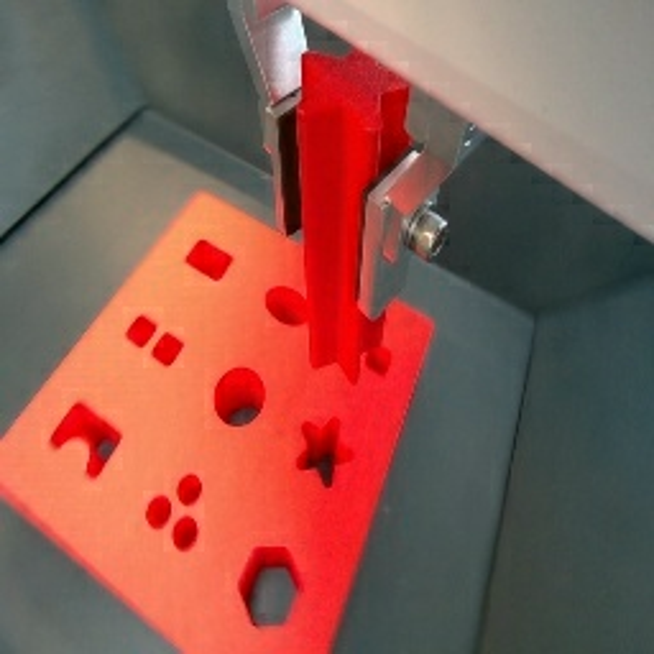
[request] Do you think the spot at pixel (121,581) or the spot at pixel (39,129) is closer to the camera?
[reply] the spot at pixel (121,581)
[request] Do you think the spot at pixel (261,491) or the spot at pixel (152,54) is closer to the camera?
[reply] the spot at pixel (261,491)
[request] From the camera, how far is the spot at pixel (67,376) in millimeters?
[reply] about 278 mm
[request] Depth of the spot at pixel (402,599) from the viewer in millimeters?
[reply] about 278 mm
[request] Camera distance of the spot at pixel (218,167) in millimeters?
[reply] about 454 mm
[request] What's the 3D distance the spot at pixel (67,376) to the spot at pixel (261,491) in millimeters?
[reply] about 152 mm
